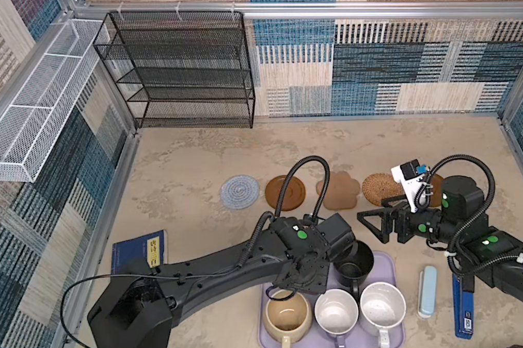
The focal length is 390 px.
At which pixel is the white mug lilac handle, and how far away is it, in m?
(336, 310), 0.836 m
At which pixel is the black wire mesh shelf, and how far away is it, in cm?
(173, 69), 112.1 cm
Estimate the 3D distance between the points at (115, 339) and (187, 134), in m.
0.811
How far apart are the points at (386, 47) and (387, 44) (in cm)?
1.1
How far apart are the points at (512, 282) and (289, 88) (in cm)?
80.7
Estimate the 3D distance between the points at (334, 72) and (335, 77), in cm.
1.7
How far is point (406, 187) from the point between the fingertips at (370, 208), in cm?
10.7
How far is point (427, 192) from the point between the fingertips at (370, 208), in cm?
13.2
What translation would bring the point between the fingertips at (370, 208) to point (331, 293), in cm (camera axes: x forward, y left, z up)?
-0.7, 8.0, -17.2
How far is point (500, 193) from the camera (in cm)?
104.7
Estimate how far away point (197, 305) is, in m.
0.475
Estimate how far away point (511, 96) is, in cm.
119.7
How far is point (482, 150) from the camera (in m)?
1.147
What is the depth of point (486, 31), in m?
1.043
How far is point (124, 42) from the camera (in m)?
1.008
